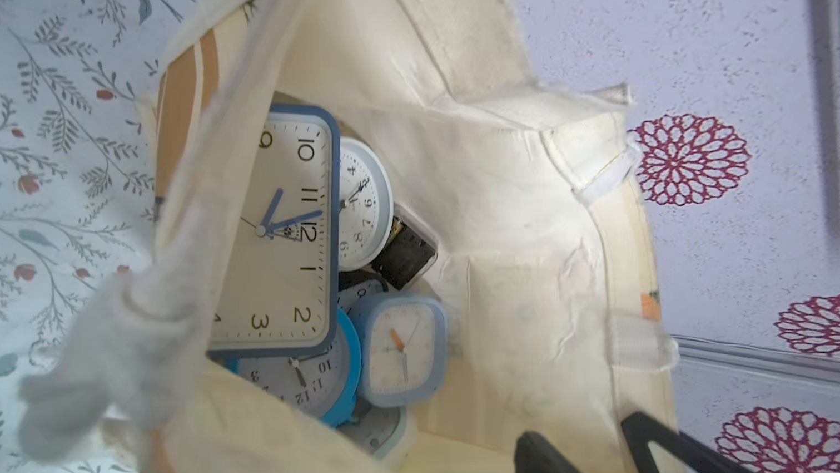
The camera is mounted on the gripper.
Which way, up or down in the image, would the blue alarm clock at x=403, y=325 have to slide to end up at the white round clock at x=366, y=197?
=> up
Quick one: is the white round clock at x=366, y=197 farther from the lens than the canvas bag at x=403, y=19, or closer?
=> farther
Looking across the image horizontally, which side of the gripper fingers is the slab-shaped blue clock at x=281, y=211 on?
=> left
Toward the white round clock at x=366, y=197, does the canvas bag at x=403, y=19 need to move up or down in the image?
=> down
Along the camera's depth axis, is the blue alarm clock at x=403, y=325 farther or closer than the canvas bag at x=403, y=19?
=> farther
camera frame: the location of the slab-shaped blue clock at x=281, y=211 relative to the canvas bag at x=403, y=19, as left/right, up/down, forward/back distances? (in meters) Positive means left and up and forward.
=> [0.064, -0.077, 0.042]
